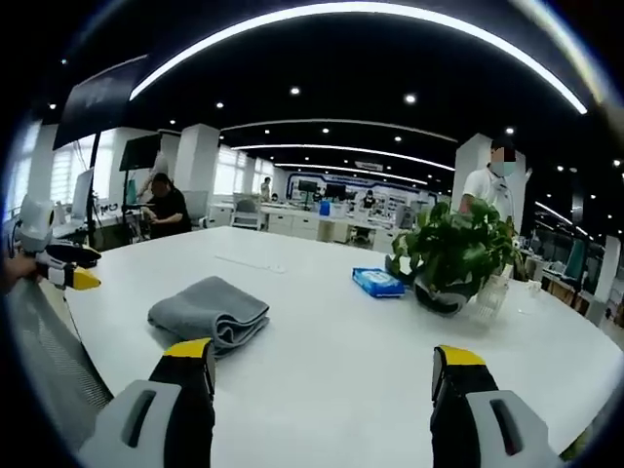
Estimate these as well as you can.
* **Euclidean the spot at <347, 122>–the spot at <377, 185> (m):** 2.39
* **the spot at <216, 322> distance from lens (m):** 0.24
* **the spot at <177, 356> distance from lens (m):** 0.07
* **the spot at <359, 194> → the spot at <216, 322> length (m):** 5.89
